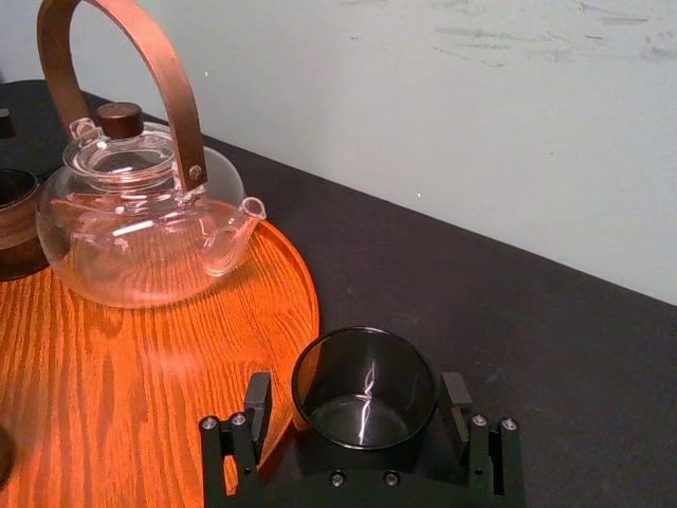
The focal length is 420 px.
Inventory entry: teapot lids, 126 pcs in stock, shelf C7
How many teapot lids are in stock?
There are 126 pcs of teapot lids in stock.
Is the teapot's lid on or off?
On
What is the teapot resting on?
A round orange wooden tray
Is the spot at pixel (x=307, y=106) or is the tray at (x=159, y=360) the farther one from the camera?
spot at pixel (x=307, y=106)
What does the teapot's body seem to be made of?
Clear glass
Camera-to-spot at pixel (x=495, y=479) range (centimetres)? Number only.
14.1
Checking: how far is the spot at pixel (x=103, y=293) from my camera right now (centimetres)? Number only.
27.1
